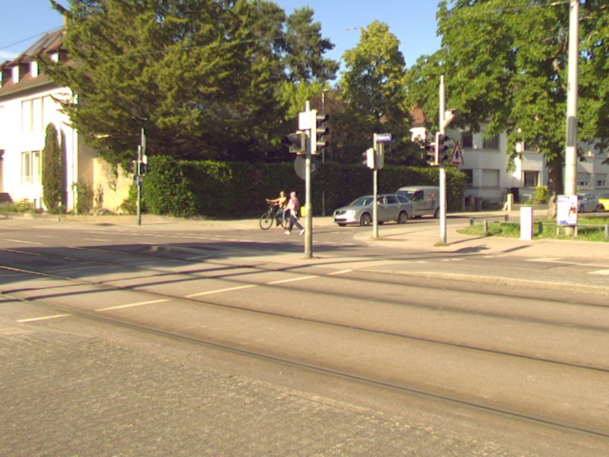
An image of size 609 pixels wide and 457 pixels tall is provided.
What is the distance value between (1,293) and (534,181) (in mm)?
54378

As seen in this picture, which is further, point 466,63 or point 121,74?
point 121,74

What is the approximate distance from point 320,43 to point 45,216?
33561 millimetres

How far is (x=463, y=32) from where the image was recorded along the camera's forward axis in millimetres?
22577

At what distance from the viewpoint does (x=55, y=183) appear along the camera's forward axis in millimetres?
38401

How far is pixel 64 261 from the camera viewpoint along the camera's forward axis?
1485cm

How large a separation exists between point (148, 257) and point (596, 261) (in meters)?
10.2

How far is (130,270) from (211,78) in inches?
836

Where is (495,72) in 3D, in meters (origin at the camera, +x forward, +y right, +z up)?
(25.61, 7.32, 5.76)

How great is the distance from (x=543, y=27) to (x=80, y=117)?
67.1 ft

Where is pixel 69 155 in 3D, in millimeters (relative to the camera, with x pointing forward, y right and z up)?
(38377, -12921, 3930)

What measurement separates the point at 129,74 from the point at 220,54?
4.47 meters

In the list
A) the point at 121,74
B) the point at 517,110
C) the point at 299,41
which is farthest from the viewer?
the point at 299,41

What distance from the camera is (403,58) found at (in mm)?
46768

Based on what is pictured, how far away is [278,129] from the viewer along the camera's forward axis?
3768cm

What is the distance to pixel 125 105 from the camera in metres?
32.2

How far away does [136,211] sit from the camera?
111ft

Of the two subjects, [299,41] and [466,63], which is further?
[299,41]

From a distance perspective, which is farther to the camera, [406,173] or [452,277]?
[406,173]

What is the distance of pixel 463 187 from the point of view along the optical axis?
4752cm

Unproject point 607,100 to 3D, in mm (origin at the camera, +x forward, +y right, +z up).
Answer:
(22485, 10220, 4167)

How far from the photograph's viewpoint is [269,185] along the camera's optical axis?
3647 centimetres

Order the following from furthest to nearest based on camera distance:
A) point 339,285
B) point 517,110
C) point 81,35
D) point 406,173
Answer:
point 406,173
point 81,35
point 517,110
point 339,285
